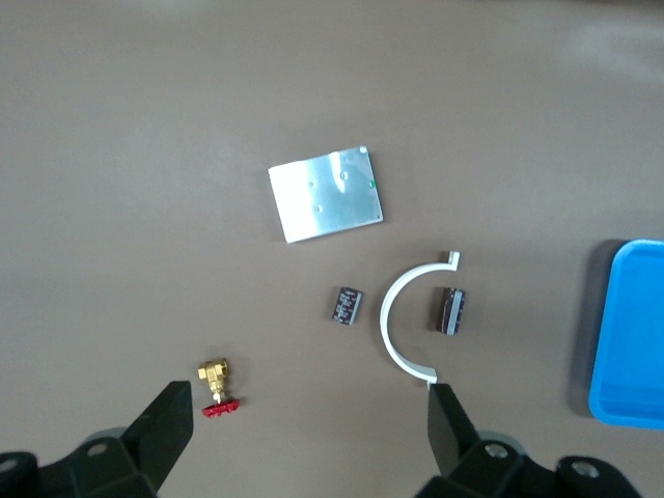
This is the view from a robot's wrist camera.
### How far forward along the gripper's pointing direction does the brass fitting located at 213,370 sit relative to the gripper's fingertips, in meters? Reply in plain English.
The remaining forward travel before the fingers are even with the brass fitting located at 213,370 is 0.391 m.

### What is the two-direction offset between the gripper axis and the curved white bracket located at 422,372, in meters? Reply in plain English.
Aligning the claw with the curved white bracket located at 422,372 in the end effector's frame takes 0.132 m right and 0.140 m down.

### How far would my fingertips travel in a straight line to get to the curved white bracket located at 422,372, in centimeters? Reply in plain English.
The gap between the jaw tips and the curved white bracket located at 422,372 is about 43.3 cm.

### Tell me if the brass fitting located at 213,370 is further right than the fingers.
no

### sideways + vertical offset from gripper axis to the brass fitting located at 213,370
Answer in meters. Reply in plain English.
To center the brass fitting located at 213,370 on the tool axis, the gripper moves 0.163 m left and 0.138 m down.

